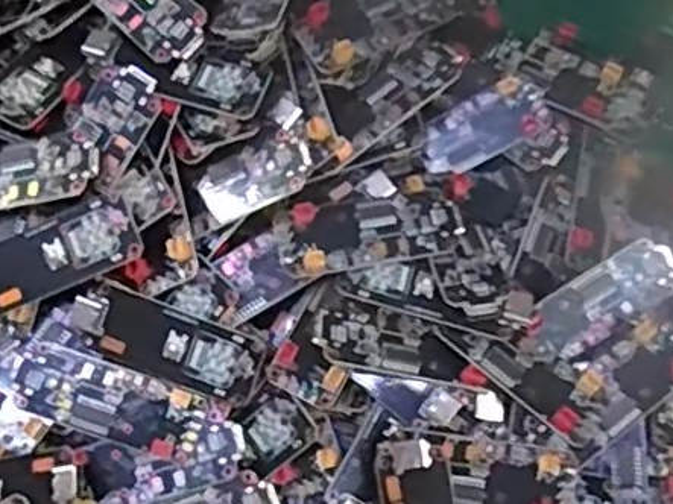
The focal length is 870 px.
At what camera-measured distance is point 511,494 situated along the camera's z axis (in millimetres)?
227

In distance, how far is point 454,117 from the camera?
0.873ft

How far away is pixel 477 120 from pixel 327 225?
6.4 cm

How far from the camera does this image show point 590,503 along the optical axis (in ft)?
0.75

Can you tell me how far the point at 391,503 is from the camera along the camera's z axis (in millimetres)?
226

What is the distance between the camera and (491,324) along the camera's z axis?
9.10 inches

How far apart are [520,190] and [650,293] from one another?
1.90 inches

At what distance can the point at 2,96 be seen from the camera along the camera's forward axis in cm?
23.0

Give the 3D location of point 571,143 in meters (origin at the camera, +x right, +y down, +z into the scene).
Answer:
(0.071, -0.033, 0.264)

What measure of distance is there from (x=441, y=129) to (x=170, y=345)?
10.5cm

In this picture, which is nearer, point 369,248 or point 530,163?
point 369,248

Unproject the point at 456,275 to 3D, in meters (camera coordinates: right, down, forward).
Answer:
(0.032, 0.006, 0.234)

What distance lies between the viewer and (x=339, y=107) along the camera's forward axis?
24.6cm

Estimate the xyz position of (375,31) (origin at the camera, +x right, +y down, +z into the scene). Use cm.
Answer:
(1.1, -6.4, 25.0)

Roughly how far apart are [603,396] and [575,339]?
0.060 feet

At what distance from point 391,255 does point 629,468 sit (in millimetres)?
86

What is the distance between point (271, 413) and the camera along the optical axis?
232mm

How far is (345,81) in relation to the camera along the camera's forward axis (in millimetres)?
249

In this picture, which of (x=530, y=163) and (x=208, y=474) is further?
(x=530, y=163)

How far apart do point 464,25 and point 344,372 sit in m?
0.12
